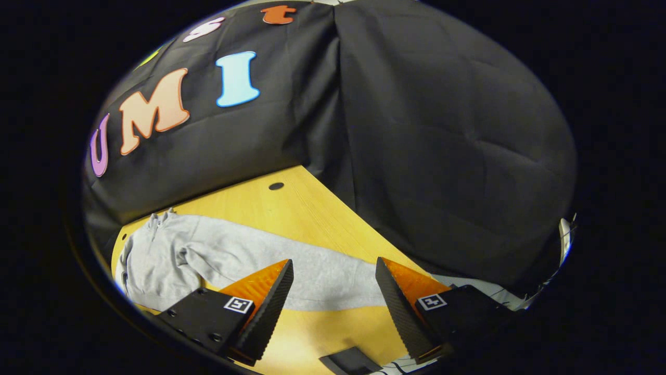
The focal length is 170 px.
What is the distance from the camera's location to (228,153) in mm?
488

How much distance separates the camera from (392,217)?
2.541 ft

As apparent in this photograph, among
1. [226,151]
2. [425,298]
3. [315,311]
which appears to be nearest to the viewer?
[425,298]

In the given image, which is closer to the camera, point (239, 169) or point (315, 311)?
point (315, 311)

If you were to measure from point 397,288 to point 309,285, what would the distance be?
0.19 m

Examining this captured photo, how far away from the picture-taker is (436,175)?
54.9cm

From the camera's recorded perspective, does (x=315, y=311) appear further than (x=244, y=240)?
No

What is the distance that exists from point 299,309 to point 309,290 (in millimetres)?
39

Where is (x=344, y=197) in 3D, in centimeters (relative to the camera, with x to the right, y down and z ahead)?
(6.1, 3.2, 90.4)

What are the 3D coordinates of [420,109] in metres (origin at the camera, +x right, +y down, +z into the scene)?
(0.322, -0.348, 0.490)

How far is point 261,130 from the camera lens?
522 mm

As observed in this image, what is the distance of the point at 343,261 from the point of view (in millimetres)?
261

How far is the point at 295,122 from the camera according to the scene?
58.2 cm

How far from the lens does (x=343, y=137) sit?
0.75 meters

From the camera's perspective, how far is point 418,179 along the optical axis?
613 millimetres

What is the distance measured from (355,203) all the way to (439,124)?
63.4cm

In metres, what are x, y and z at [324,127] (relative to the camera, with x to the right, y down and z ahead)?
(-0.038, -0.307, 0.660)

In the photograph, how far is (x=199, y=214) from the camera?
1.227 ft

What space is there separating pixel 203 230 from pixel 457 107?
2.845ft

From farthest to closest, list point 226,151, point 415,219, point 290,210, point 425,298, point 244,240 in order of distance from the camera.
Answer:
point 415,219 > point 226,151 > point 290,210 > point 244,240 > point 425,298

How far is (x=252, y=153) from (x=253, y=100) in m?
0.23

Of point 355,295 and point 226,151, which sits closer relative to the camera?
point 355,295

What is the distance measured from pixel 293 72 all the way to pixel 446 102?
0.61m
